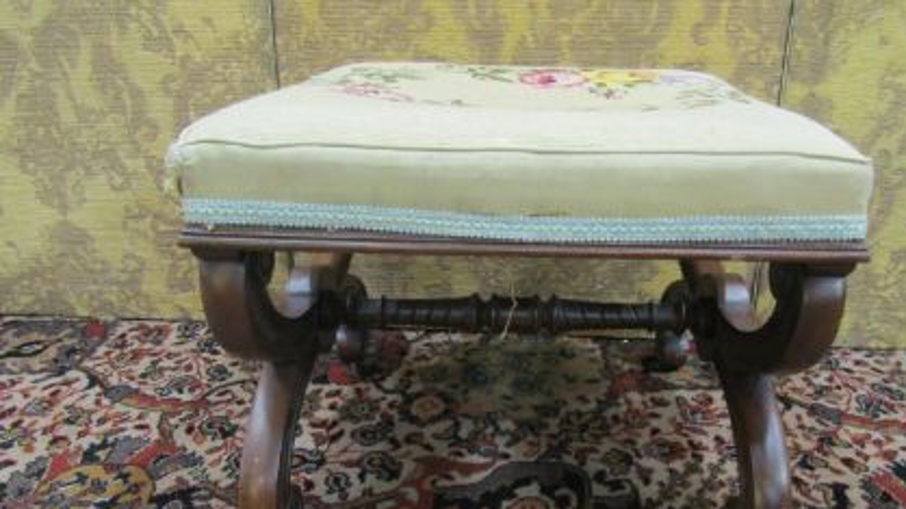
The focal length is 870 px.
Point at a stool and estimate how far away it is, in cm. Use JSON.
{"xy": [519, 206], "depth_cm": 57.6}
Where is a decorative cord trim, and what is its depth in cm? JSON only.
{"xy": [527, 226], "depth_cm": 58.2}
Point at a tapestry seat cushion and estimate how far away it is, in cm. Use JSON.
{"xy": [525, 161], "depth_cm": 56.8}
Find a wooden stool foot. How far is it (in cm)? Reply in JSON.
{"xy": [272, 455], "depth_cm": 73.8}
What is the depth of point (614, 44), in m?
1.05
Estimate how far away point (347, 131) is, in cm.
58.1
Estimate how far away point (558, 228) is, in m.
0.58
